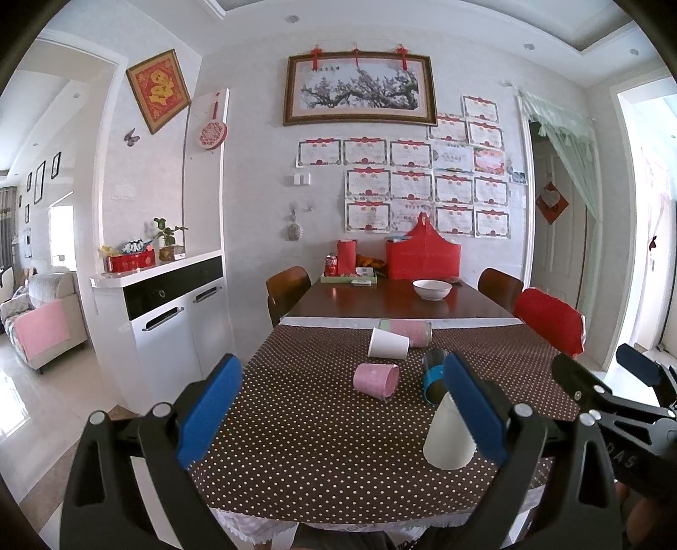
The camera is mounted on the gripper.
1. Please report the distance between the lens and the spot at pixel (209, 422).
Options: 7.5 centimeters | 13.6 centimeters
7.5 centimeters
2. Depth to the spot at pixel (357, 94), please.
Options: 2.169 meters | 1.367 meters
1.367 meters
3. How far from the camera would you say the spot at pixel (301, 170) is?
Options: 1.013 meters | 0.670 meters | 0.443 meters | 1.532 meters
1.532 meters
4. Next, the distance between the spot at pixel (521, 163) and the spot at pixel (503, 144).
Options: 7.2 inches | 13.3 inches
7.2 inches
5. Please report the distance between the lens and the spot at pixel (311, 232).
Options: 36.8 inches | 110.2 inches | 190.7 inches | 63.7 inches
63.7 inches
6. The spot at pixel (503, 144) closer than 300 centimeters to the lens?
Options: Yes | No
Yes
